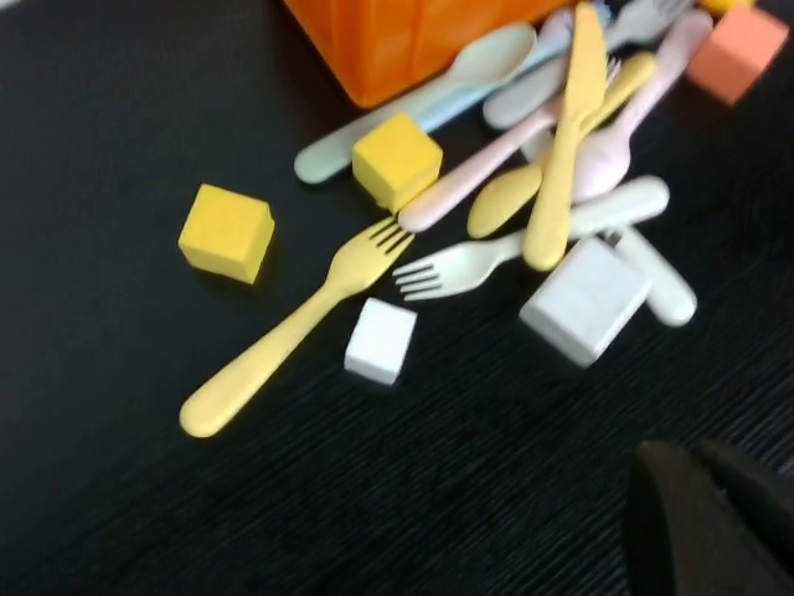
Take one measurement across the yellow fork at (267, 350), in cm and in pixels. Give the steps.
Actual size ≈ 15.9 cm
Endpoints: (184, 430), (398, 226)
Size in pixels = √((398 − 184)² + (430 − 226)²) = 296 px
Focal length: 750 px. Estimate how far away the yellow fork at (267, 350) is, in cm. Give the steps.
Depth = focal length × actual size ÷ size in pixels = 750 × 15.9 ÷ 296 = 40.3 cm
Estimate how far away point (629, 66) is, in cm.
46.8
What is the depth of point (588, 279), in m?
0.399
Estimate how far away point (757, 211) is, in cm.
44.6
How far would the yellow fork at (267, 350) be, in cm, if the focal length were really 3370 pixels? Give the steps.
Depth = focal length × actual size ÷ size in pixels = 3370 × 15.9 ÷ 296 = 181.0 cm
